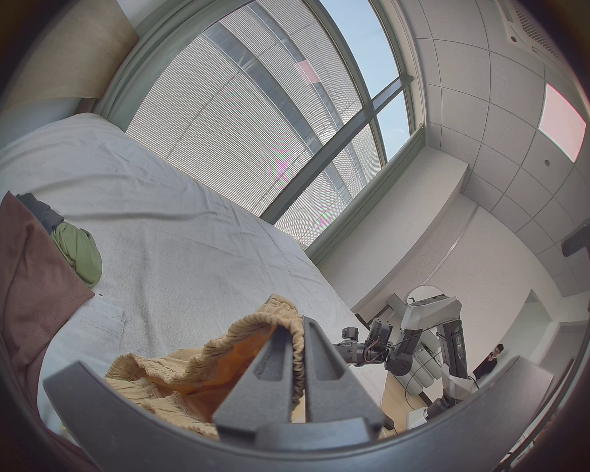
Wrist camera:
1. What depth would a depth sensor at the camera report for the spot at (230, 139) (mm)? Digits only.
986
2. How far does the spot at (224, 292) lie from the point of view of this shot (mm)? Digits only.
407
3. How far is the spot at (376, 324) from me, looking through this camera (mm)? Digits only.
333
